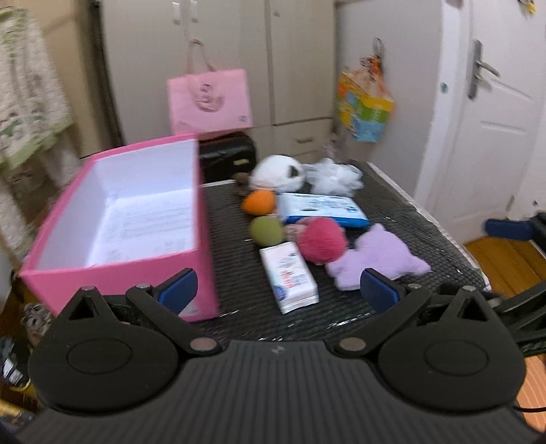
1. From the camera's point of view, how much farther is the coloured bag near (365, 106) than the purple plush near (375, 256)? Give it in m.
0.552
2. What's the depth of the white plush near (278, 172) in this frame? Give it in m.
0.391
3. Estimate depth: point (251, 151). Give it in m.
0.978
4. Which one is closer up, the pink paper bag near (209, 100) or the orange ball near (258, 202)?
orange ball
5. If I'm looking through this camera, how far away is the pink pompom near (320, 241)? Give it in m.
0.295
